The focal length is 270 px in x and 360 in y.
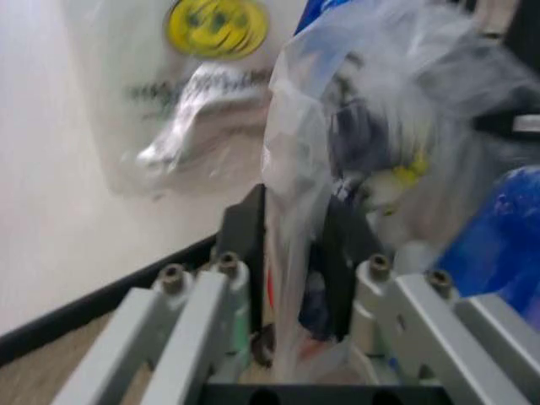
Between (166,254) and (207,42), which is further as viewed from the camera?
(166,254)

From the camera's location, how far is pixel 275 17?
1.193ft

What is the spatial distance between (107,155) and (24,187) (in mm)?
125

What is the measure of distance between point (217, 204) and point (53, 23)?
0.312 metres

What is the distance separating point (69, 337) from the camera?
505 millimetres

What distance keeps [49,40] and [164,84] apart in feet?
0.433

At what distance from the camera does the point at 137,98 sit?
0.356 m

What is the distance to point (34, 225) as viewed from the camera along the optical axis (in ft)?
1.319

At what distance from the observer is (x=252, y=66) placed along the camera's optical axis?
0.381 m

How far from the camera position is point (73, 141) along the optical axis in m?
0.379

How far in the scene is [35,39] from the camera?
12.40 inches

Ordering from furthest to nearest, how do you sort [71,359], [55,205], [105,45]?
[71,359], [55,205], [105,45]

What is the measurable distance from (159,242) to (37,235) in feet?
0.595

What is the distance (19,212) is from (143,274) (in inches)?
8.18

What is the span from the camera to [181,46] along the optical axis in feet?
1.174

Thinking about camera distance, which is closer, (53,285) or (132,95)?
(132,95)

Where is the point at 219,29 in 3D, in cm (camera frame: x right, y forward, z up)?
(-6.4, 36.0, 17.2)

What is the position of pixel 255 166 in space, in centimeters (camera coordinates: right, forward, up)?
(-2.1, 45.6, 4.6)

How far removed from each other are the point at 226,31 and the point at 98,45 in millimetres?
154

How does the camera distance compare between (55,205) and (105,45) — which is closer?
(105,45)

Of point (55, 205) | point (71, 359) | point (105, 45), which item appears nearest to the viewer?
point (105, 45)

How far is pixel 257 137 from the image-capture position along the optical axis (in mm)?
426

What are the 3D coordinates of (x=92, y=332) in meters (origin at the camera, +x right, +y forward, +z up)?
(-0.333, 0.510, -0.183)
